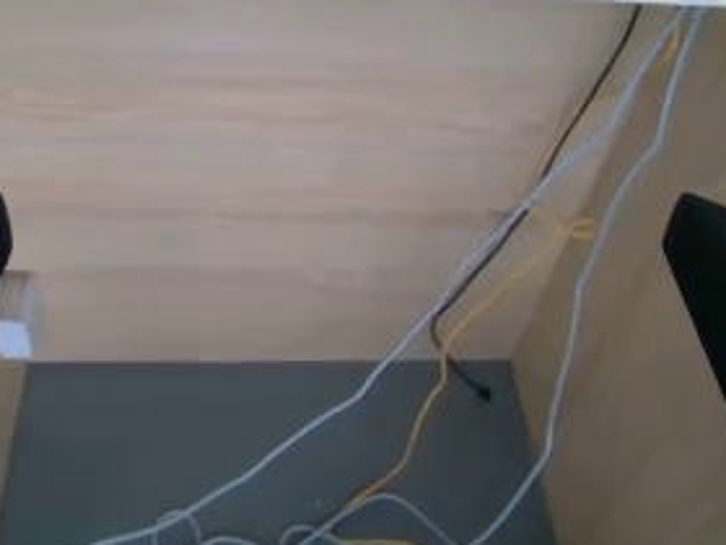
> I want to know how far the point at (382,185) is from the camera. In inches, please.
40.7 in
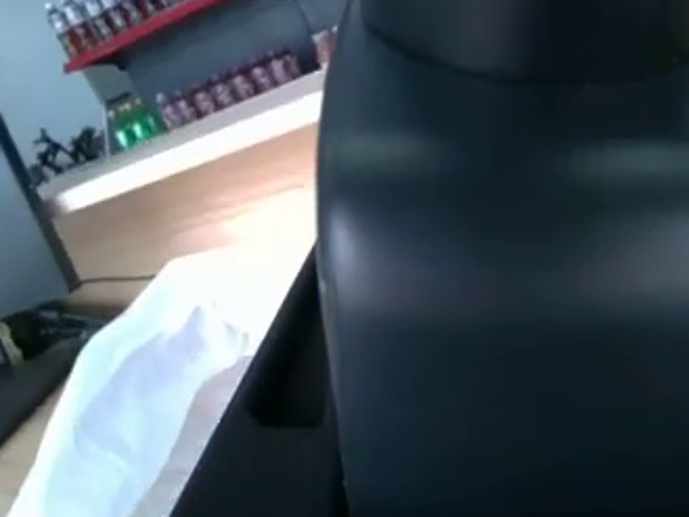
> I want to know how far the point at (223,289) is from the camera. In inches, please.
19.3 in
